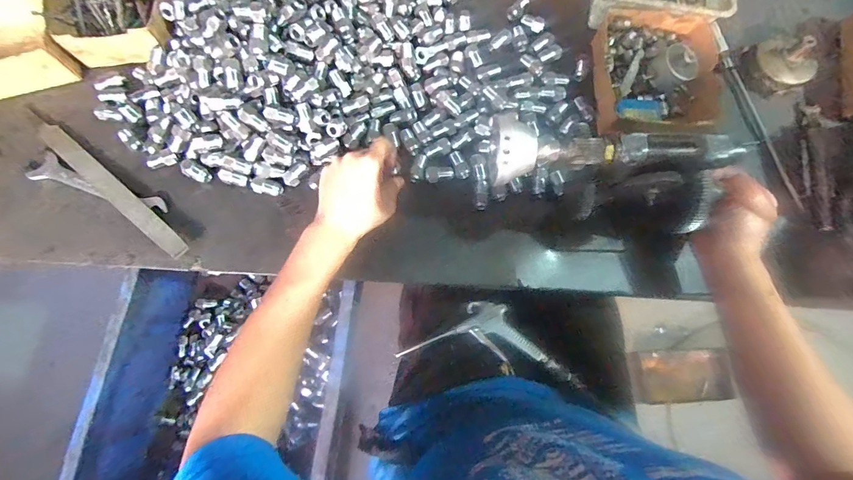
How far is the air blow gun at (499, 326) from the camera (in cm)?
55.2
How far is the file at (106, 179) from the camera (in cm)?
46.3
